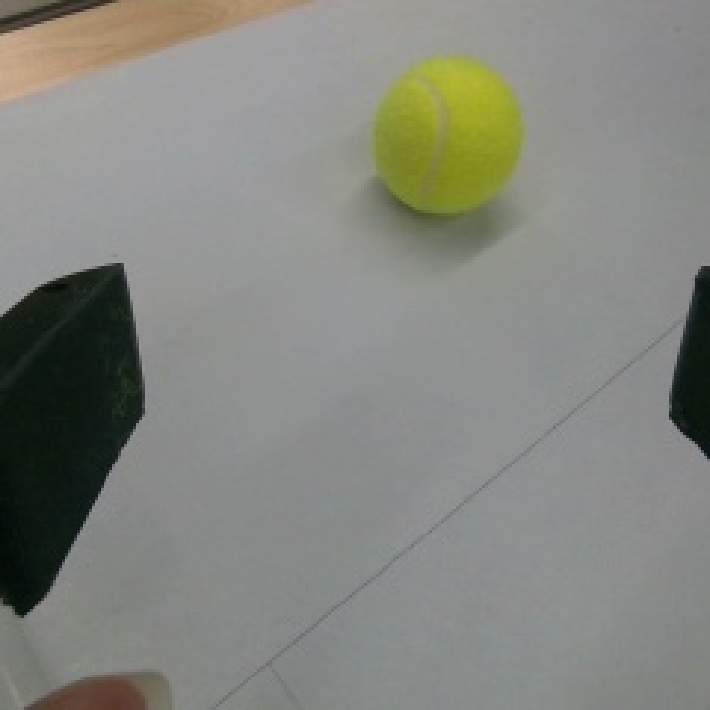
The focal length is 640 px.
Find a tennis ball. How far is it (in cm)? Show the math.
Position in the image: (448, 116)
Edges: (448, 57), (448, 214)
Size in pixels = 214 - 57 = 157 px
Real size ~ 6.3 cm
Depth = focal length * real size / size in pixels = 640 * 6.3 / 157 = 25.7 cm
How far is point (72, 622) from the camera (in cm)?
18.6
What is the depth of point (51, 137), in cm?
30.8
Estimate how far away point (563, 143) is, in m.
0.34
